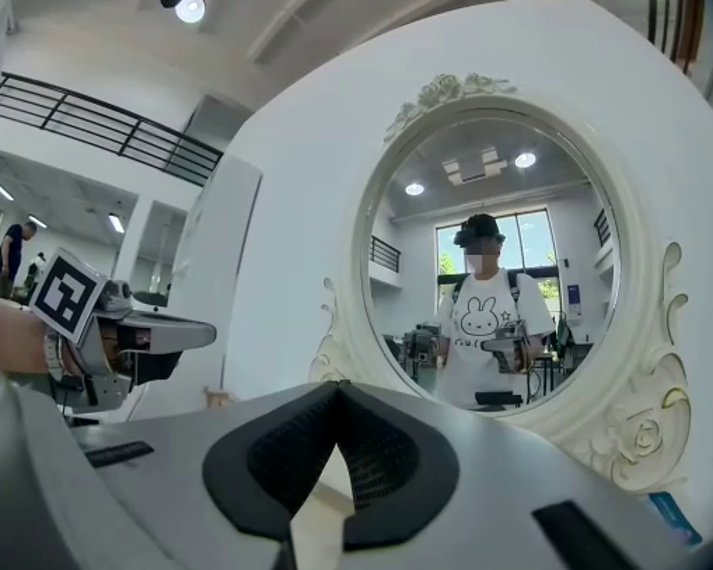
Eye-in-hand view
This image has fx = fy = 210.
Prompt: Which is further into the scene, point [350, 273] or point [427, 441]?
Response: point [350, 273]

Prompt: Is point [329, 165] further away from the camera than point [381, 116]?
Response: Yes

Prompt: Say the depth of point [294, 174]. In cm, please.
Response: 77.1

